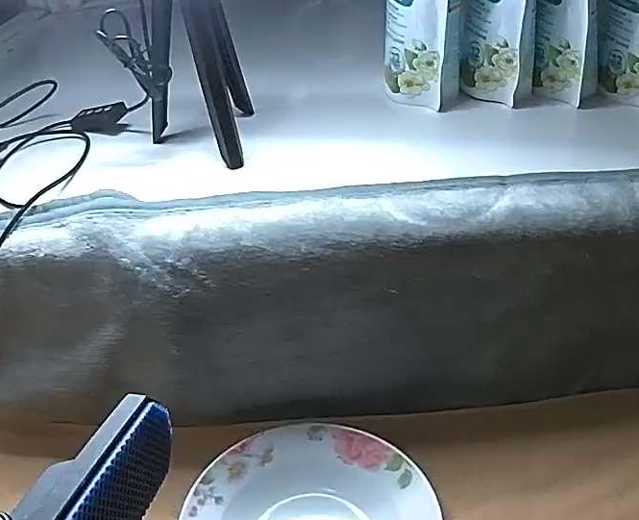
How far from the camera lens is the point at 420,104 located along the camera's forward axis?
18.41 inches

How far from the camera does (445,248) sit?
0.34m

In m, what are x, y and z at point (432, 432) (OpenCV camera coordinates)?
(0.082, 0.128, 0.421)

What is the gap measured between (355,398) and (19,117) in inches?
17.85

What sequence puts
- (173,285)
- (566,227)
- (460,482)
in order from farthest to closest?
(460,482) > (173,285) > (566,227)

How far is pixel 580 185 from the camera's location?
1.117 ft

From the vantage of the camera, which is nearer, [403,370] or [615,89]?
[403,370]

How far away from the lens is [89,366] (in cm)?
39.6

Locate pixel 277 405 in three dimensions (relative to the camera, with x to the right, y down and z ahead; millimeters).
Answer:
(-32, 106, 424)

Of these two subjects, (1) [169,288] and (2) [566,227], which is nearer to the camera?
(2) [566,227]

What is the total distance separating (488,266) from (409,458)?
0.14 metres

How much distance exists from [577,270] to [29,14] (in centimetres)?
102.0

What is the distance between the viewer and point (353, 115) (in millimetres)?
470

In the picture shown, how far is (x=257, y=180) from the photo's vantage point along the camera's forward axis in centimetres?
40.4

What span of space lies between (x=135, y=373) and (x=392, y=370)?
180mm

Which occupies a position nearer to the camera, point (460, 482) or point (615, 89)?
point (460, 482)

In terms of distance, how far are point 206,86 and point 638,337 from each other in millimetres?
360

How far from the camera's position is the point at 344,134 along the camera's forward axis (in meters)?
0.45

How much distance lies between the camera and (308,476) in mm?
405

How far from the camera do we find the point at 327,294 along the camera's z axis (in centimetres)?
36.2

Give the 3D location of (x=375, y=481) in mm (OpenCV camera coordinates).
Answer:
(35, 153, 389)

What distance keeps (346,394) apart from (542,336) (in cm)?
14.4

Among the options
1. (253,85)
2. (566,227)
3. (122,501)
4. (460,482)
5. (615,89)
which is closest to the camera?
(122,501)
